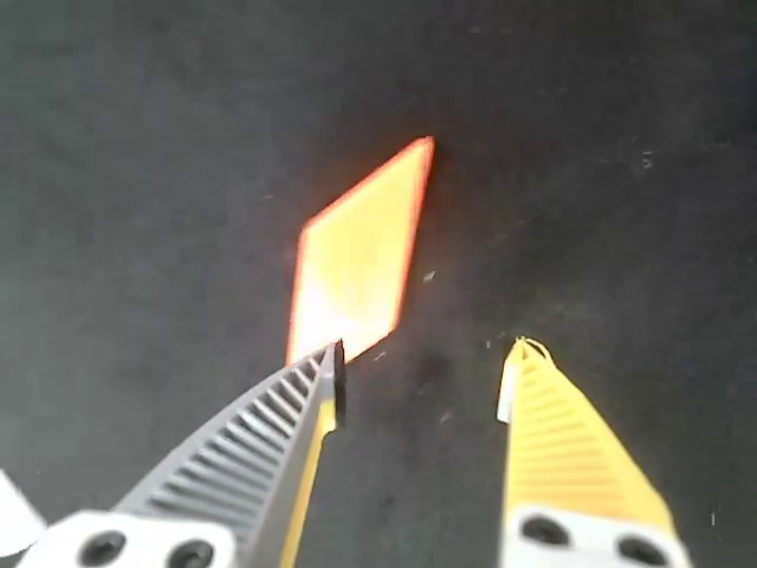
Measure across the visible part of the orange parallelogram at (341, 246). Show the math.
True size: about 3.2 cm
Opposite edges: (299, 237), (411, 261)
Size in pixels = sqrt((411 - 299)^2 + (261 - 237)^2) = 115 px
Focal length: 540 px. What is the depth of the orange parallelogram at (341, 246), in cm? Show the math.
Distance from the camera = focal length * true size / size in pixels = 540 * 3.2 / 115 = 15.0 cm
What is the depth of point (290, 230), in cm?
14.8
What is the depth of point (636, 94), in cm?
12.4
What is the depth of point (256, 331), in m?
0.16
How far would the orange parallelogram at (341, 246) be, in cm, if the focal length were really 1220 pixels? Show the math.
Distance from the camera = focal length * true size / size in pixels = 1220 * 3.2 / 115 = 33.9 cm
